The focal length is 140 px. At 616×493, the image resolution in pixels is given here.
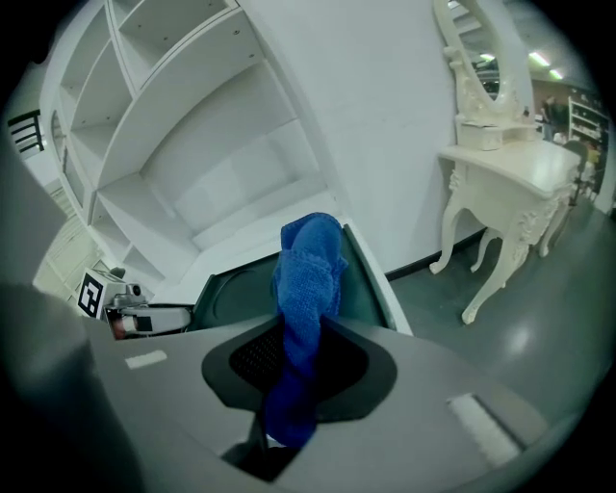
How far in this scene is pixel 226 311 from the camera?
16.5 cm

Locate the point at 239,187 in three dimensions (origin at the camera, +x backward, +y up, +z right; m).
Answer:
(-0.517, 0.214, -0.266)

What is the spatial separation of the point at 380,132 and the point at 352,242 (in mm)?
520

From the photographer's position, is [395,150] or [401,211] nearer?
[395,150]

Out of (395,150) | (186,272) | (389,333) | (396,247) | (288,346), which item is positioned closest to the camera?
(389,333)

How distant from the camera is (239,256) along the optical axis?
0.41m

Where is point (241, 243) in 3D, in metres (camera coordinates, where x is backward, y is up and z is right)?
(-0.474, -0.003, -0.228)

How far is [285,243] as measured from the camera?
13.0 cm

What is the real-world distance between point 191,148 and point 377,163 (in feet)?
2.36

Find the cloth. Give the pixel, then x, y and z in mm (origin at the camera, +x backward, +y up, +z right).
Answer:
[308,280], at (-93, -25, 1)

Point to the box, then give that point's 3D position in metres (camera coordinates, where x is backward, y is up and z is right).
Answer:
(230,288), at (-0.197, -0.069, -0.115)

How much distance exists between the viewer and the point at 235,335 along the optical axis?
61mm

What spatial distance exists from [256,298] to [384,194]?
24.44 inches

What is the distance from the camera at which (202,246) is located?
63.1cm

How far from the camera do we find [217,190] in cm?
51.7

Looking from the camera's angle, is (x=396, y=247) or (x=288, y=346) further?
(x=396, y=247)

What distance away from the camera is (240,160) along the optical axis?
0.46 metres

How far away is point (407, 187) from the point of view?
538 mm

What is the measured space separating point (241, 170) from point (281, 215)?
0.23 metres
